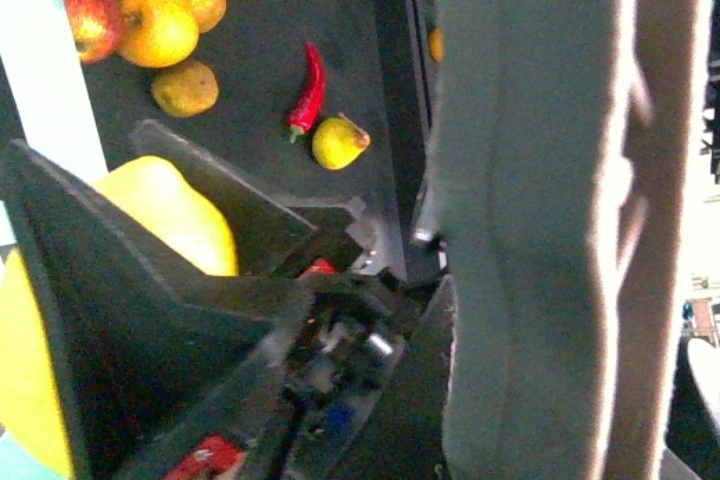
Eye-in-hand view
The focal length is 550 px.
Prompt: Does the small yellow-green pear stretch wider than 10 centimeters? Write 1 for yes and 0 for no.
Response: 0

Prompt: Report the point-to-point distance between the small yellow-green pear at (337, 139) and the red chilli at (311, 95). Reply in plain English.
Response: The red chilli lies at a distance from the small yellow-green pear of about 6.9 centimeters.

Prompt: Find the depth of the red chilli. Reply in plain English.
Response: The distance between the lens and the red chilli is 74.5 centimeters.

